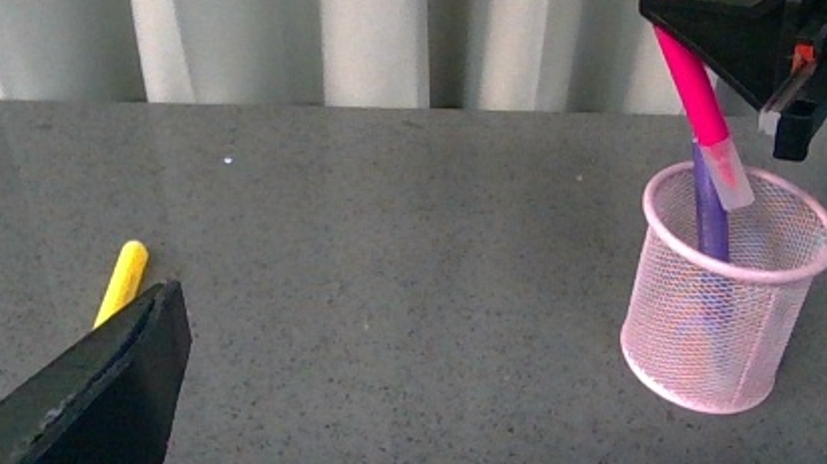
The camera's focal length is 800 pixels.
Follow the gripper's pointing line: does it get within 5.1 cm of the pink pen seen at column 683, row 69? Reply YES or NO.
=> NO
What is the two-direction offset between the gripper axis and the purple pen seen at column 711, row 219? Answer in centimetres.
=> right by 13.2 cm, down by 16.2 cm
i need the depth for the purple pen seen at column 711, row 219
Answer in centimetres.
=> ~40.0 cm
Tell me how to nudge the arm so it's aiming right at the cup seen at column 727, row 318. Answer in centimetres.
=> right by 12.6 cm, down by 17.9 cm
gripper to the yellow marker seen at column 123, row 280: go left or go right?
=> left
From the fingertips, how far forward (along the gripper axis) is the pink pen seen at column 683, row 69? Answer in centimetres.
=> ~22.9 cm
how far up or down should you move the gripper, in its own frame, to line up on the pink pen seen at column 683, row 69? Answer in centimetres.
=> down by 7.0 cm
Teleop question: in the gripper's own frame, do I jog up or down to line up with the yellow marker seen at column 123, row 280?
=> down
